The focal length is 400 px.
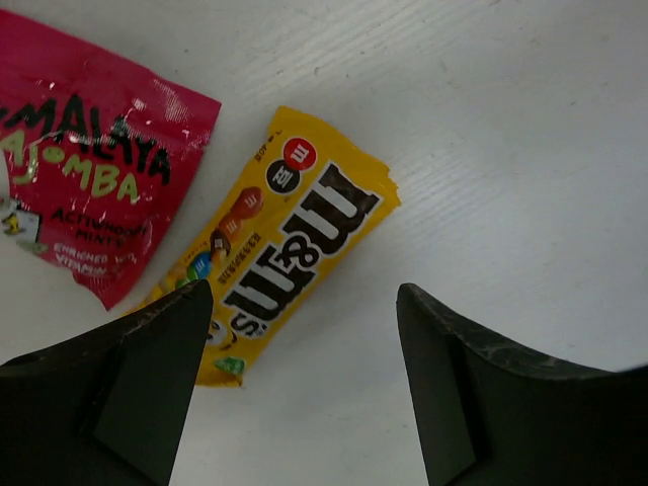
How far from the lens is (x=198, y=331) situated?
0.451 feet

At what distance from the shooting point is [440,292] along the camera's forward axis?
19.0cm

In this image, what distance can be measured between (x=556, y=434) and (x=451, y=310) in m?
0.058

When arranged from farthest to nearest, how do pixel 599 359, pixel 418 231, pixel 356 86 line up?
pixel 599 359
pixel 418 231
pixel 356 86

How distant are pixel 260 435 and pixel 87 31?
20.4 cm

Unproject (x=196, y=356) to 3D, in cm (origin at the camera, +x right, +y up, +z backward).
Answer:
(-4.1, -3.7, -13.5)

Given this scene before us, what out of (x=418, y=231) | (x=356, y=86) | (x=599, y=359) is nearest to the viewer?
(x=356, y=86)

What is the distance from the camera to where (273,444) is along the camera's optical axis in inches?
8.56

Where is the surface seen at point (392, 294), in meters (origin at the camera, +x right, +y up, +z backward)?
(0.036, -0.023, -0.190)

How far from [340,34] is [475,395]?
0.450 ft

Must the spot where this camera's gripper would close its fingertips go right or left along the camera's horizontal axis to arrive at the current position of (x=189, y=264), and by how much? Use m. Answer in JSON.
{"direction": "left", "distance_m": 0.048}

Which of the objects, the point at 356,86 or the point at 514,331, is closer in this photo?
the point at 356,86

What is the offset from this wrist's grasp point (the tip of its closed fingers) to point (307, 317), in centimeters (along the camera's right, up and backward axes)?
(0.1, -1.7, -4.3)

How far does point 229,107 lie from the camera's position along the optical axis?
16.1cm

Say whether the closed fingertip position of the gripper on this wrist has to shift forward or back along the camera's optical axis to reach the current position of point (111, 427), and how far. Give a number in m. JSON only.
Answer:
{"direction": "back", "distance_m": 0.069}

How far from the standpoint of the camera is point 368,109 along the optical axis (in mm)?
163

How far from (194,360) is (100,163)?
83mm

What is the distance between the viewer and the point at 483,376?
0.238ft

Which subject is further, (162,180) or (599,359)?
(599,359)

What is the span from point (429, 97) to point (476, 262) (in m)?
0.078

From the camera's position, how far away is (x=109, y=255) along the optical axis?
16.7cm

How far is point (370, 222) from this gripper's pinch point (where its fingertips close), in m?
0.040

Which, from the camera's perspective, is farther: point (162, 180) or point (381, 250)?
point (381, 250)

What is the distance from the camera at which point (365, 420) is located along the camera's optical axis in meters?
0.213

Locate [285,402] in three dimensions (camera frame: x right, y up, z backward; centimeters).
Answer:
(-1.6, -8.2, -20.8)

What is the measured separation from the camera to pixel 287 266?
0.530ft

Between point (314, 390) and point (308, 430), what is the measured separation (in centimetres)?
2.7
